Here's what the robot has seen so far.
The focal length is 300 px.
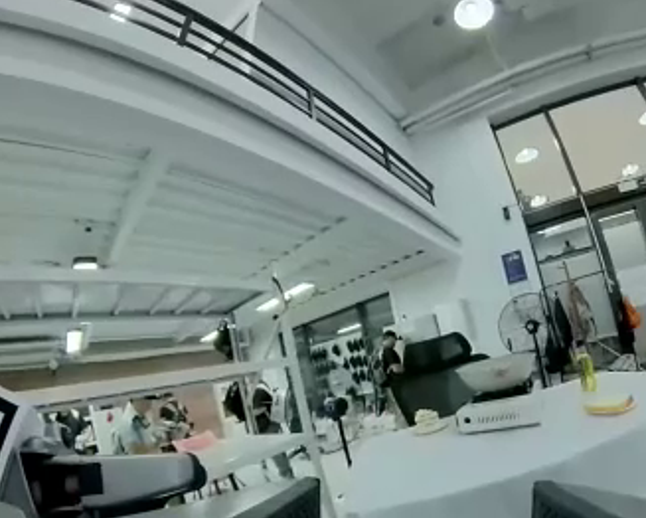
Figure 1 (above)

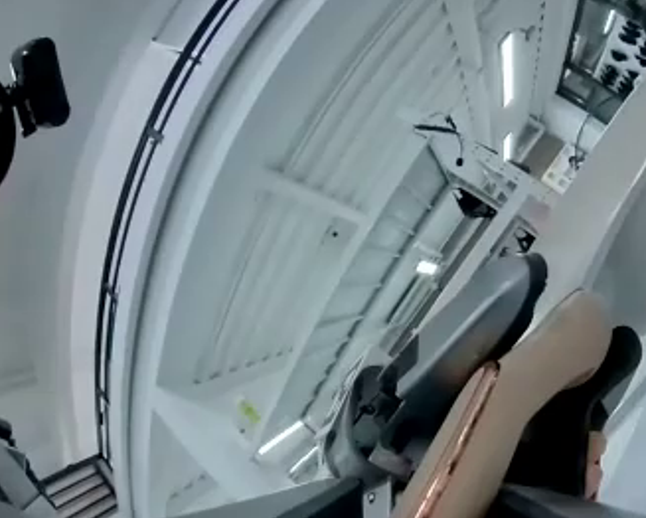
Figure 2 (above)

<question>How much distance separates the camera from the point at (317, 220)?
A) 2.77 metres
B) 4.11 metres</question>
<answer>A)</answer>
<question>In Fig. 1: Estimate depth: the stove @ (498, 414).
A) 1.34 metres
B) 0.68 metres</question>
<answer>B)</answer>
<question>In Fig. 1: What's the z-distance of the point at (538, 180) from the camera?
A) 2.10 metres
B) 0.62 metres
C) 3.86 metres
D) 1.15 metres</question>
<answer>C)</answer>
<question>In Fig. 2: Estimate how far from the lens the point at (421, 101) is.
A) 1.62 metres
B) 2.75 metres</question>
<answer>B)</answer>
